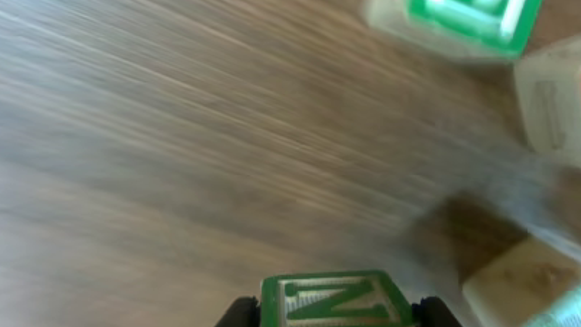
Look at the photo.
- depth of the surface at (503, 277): 13 centimeters
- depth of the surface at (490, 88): 13 centimeters
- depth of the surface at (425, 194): 13 centimeters
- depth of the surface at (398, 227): 14 centimeters
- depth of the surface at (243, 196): 13 centimeters
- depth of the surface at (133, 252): 13 centimeters
